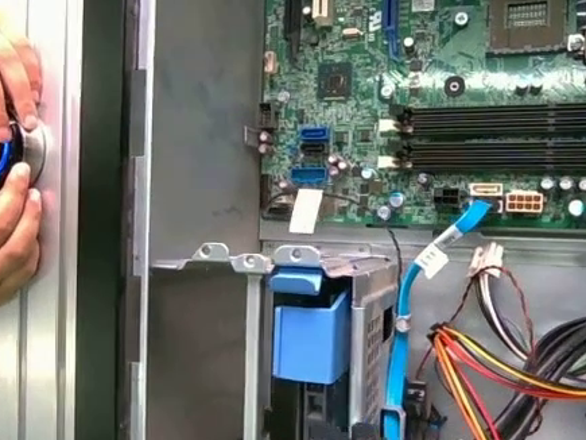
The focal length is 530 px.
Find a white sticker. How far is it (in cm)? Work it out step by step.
Location: (306, 208)
Opposite edges: (301, 232), (310, 189)
Size in the image = √((310 - 301)² + (232 - 189)²) = 44 px
Actual size ≈ 2.3 cm
Distance = focal length × actual size / size in the image = 530 × 2.3 / 44 = 27.7 cm
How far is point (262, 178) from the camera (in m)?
0.346
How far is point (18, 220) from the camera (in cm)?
40.2
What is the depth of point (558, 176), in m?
0.292
